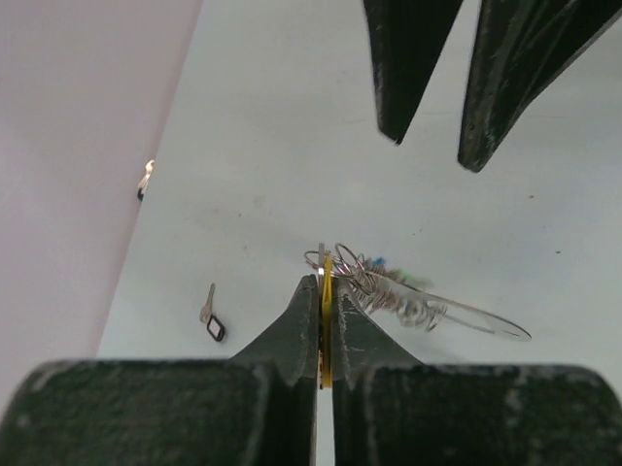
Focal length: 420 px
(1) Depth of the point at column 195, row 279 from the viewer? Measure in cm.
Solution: 59.5 cm from the camera.
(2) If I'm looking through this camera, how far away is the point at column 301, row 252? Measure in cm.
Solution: Maybe 48.9 cm.
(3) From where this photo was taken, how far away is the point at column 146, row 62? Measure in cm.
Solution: It's about 69.3 cm away.
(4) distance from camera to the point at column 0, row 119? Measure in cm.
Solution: Approximately 56.6 cm.
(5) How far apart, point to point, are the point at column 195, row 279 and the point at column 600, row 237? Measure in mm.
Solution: About 482 mm.
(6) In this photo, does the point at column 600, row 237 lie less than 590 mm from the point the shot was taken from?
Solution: yep
